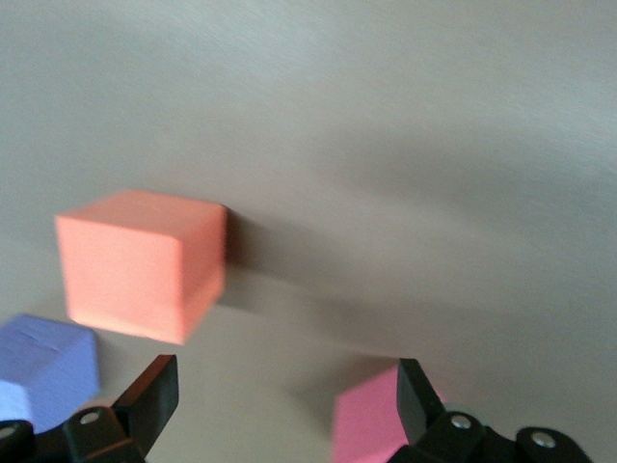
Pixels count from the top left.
Question: nearer the camera? the spot at (53, 390) or the orange block @ (141, 260)
Answer: orange block @ (141, 260)

Question: Let me know the depth of the spot at (567, 156). (in centimetres) Digits only.
Answer: 18.5

Question: I'd like the distance from the camera to the spot at (362, 190). (in centimetres) Digits only.
Answer: 20.8

